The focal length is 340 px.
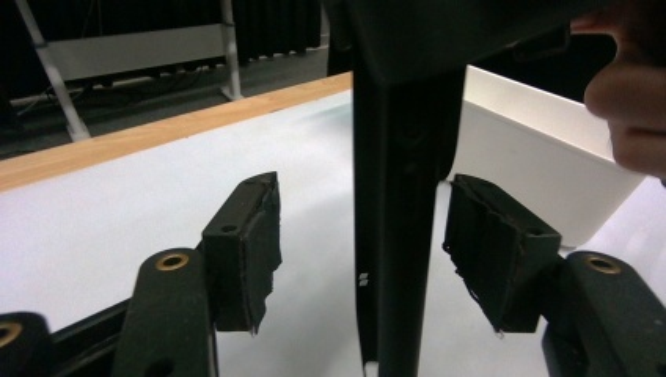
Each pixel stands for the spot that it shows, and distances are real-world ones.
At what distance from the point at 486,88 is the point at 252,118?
292 mm

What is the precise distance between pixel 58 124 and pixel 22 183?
1.574 m

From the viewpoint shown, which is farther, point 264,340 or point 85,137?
point 85,137

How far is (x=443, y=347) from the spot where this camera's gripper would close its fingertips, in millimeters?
161

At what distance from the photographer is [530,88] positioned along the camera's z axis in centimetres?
36.7

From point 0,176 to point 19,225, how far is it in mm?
124

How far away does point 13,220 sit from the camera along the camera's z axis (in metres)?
0.281

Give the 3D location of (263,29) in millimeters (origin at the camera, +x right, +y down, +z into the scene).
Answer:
(-465, -1065, 2257)

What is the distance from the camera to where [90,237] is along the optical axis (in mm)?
273

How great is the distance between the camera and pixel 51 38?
1.460 meters

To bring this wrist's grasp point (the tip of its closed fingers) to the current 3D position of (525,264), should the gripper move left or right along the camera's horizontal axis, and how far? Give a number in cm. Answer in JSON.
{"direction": "right", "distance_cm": 3.0}

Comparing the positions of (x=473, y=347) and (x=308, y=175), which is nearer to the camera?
(x=473, y=347)

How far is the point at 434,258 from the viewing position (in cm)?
28.6

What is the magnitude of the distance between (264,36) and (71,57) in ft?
4.018

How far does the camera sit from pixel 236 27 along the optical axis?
213.8 cm

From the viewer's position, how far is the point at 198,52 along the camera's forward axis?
5.420ft

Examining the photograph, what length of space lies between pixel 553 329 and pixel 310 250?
22.3 centimetres

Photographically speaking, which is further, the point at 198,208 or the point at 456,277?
the point at 198,208

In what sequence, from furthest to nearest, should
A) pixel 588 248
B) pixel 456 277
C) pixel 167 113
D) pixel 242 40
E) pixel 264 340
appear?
pixel 242 40
pixel 167 113
pixel 588 248
pixel 456 277
pixel 264 340

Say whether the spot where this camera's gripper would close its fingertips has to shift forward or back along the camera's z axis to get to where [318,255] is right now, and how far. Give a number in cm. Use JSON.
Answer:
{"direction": "forward", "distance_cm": 16.4}

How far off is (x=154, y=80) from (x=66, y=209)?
2.012m

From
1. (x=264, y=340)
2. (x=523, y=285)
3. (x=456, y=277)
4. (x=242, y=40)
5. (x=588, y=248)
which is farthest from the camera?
(x=242, y=40)

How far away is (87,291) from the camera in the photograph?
23.6 centimetres

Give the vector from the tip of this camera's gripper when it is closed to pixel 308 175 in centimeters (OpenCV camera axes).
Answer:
(-3.5, -2.2, 24.9)

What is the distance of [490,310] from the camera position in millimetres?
80

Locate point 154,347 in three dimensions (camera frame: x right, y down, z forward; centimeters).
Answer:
(-2.7, 2.4, 5.2)

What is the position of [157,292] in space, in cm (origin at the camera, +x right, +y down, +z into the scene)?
(-3.2, 1.9, 6.2)
